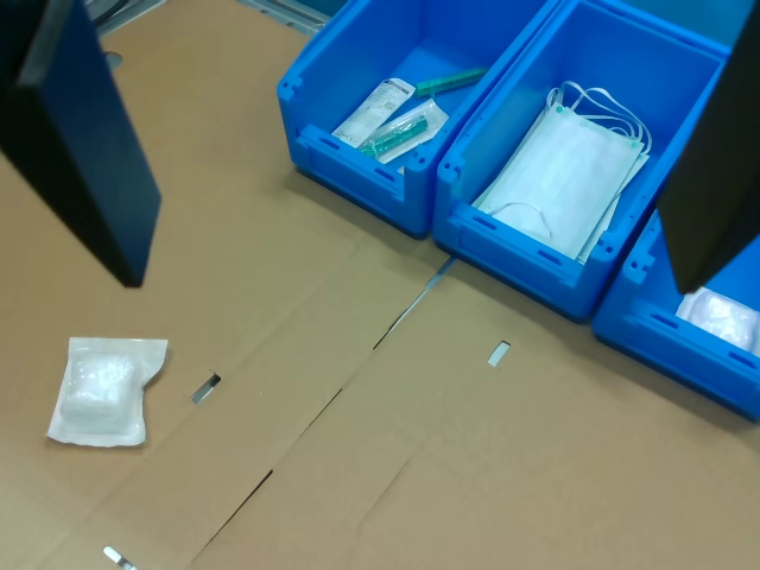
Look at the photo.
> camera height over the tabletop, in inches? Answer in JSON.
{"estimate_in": 19.3}
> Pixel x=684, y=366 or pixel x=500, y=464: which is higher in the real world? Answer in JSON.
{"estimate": "pixel x=684, y=366"}
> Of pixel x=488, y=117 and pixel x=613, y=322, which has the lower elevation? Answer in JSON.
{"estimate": "pixel x=613, y=322"}
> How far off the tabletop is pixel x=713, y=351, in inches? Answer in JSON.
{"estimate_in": 2.4}
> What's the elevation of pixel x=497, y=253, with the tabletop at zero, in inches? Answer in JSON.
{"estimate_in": 1.6}
